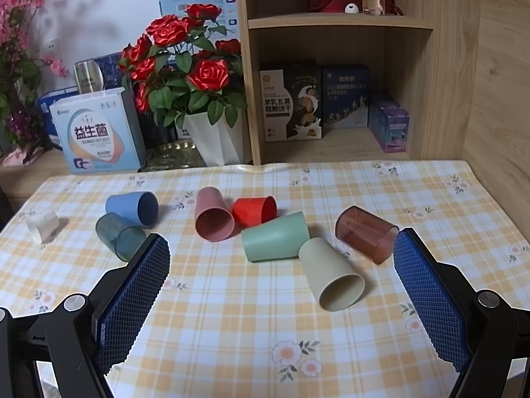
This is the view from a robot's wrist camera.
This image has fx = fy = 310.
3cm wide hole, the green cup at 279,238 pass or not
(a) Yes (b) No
(b)

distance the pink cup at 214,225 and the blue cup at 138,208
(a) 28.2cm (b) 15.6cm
(b)

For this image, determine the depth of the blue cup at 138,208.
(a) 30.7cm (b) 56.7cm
(b)

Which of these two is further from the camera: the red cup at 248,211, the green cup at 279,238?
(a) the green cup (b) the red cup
(b)

